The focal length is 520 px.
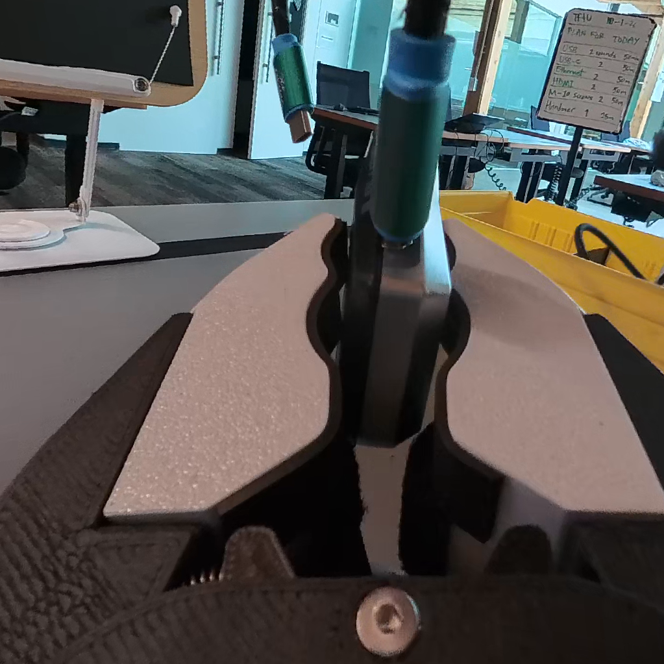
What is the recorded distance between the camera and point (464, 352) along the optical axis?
0.278 feet

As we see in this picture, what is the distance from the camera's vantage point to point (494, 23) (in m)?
4.208

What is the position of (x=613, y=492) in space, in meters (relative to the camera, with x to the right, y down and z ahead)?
(0.035, 0.019, 0.064)

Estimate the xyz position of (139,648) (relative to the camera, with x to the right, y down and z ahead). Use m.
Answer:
(-0.017, 0.028, 0.055)

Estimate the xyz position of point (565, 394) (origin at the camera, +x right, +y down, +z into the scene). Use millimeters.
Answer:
(35, 9, 76)

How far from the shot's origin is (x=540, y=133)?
167.58 inches

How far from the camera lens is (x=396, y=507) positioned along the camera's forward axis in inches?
10.82

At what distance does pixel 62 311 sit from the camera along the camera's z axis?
414mm

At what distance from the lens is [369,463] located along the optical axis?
0.302 meters

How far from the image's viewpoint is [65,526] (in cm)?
6.9

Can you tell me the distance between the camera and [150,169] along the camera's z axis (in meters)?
4.181

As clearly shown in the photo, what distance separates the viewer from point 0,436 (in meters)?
0.291
